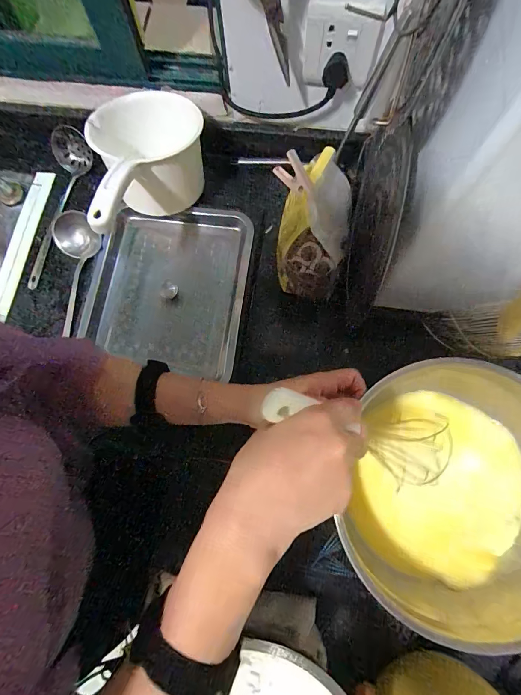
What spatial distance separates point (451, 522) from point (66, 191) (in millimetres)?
783

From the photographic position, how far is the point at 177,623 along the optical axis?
201 millimetres

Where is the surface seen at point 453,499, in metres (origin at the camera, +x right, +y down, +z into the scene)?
(0.220, 0.173, 0.387)

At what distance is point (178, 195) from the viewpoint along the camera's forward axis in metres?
0.512

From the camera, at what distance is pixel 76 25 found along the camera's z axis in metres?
0.492

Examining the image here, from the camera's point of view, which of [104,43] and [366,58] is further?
[104,43]

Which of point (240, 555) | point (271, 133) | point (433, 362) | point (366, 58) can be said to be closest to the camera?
point (240, 555)

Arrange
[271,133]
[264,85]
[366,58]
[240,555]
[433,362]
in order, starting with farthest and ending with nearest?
1. [271,133]
2. [264,85]
3. [366,58]
4. [433,362]
5. [240,555]

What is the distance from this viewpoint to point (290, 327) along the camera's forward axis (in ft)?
1.745

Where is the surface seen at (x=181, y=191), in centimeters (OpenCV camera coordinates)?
(-11.9, -23.4, 51.2)

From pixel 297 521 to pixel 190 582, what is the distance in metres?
0.073

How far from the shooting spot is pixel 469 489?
38.8cm

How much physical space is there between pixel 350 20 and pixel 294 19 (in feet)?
0.233

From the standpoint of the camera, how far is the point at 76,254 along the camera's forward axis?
565 mm

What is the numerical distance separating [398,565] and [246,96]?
651mm

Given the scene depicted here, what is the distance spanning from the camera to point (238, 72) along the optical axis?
478 mm

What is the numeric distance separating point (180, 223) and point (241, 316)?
7.35 inches

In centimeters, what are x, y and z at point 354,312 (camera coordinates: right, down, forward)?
(13.7, -5.1, 49.4)

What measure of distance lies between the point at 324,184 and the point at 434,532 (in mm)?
416

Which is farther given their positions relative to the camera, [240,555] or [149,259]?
[149,259]

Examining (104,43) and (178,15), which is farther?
(178,15)

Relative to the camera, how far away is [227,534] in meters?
0.211

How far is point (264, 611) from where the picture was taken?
429 mm
